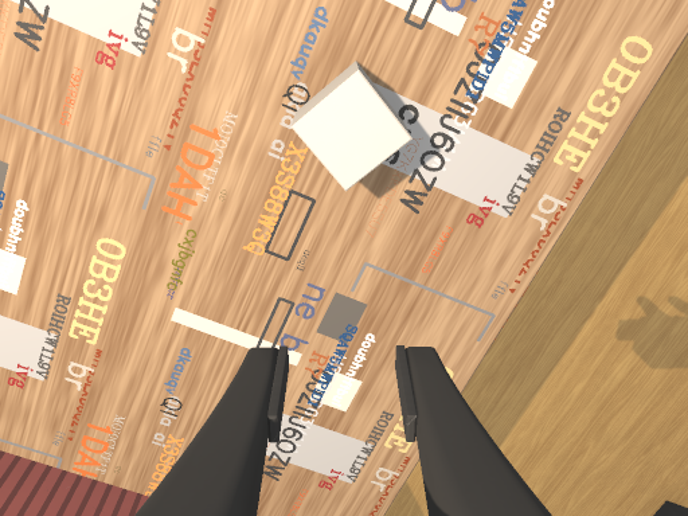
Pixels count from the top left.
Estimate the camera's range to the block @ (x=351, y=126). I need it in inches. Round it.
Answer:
about 13 in
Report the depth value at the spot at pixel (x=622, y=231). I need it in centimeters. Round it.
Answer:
about 119 cm
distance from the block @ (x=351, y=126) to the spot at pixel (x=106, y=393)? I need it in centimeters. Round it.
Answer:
about 29 cm
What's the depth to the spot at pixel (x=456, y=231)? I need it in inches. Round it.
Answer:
about 16 in
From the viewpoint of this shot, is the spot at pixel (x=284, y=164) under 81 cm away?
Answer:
yes
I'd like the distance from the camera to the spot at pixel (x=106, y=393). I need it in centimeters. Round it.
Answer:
about 46 cm
